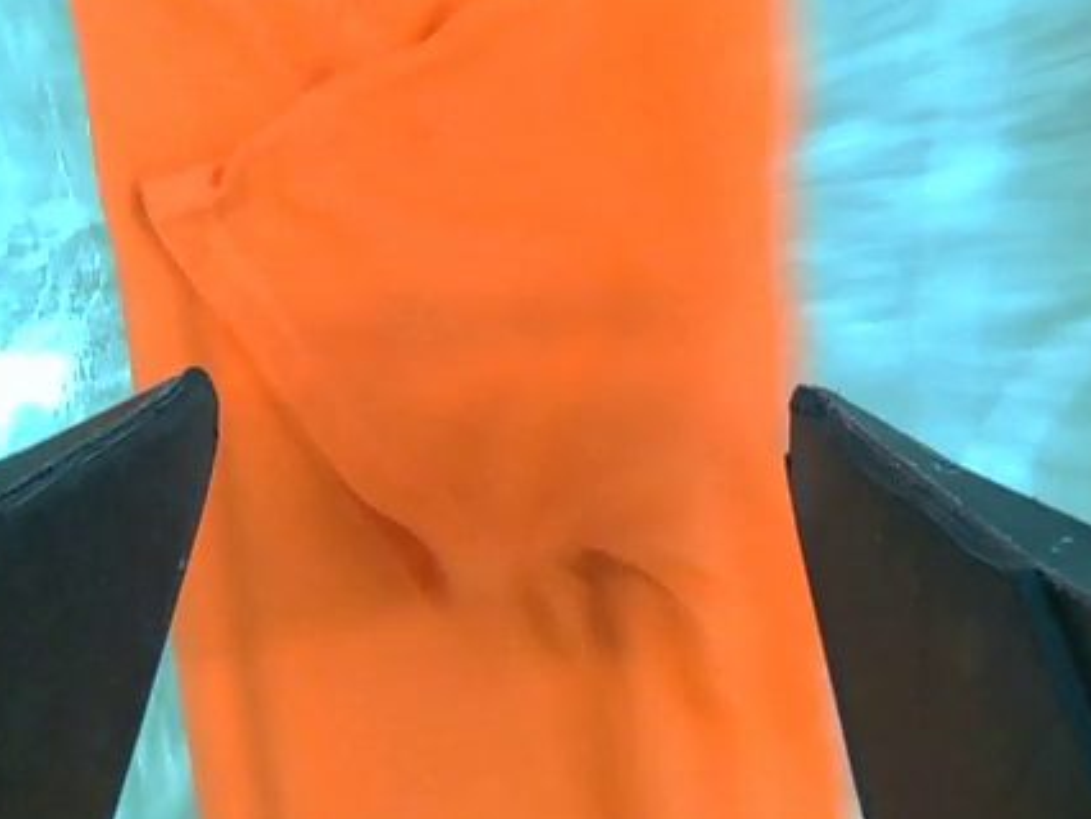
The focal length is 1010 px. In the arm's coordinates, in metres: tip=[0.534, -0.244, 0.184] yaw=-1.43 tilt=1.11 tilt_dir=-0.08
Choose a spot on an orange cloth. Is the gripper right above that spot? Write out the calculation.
Orange cloth: at (441, 124)
Going straight down, the gripper lands at: (307, 432)
Offset right in the picture ~ 0.035 m
Offset up in the picture ~ 0.095 m
Picture right, in the arm's axes = (cos(yaw), sin(yaw)) = (cos(-1.43), sin(-1.43)) = (0.140, -0.990)
Picture up, in the arm's axes = (-sin(yaw), cos(yaw)) = (0.990, 0.140)
Move = offset right * picture right + offset up * picture up = 0.035 * (0.140, -0.990) + 0.095 * (0.990, 0.140) = (0.099, -0.021) m
Goal = tip + move = (0.534, -0.244) + (0.099, -0.021) = (0.633, -0.265) m
Length of the move = sqrt(0.099**2 + (-0.021)**2) = 0.101 m
Lined up (within 0.02 m)? 0.101 >= 0.02, so no
